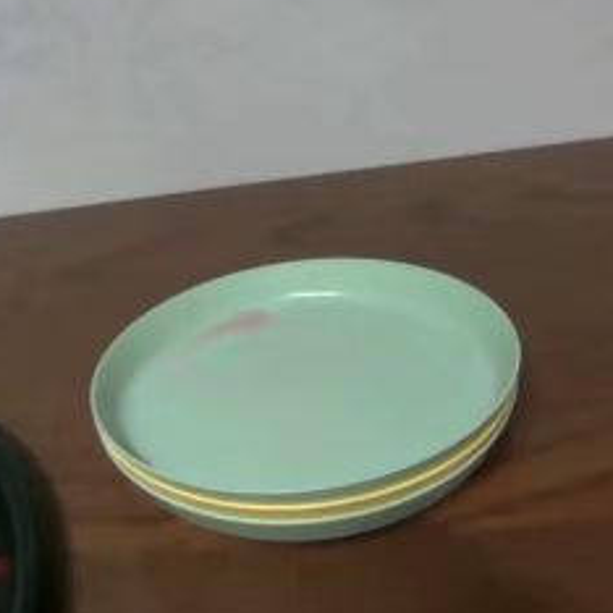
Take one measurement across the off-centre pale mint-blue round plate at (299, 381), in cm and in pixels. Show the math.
Real size: about 18.4 cm
Edge pixels: (92, 391), (518, 368)
Size in the image = sqrt((518 - 92)^2 + (391 - 368)^2) = 427 px
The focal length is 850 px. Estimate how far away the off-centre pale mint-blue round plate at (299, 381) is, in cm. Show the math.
Distance = focal length * real size / size in the image = 850 * 18.4 / 427 = 36.6 cm
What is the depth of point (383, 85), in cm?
57.9
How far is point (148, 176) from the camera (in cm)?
61.4
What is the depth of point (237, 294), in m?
0.445
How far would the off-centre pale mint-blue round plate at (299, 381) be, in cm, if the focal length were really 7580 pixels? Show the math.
Distance = focal length * real size / size in the image = 7580 * 18.4 / 427 = 326.6 cm
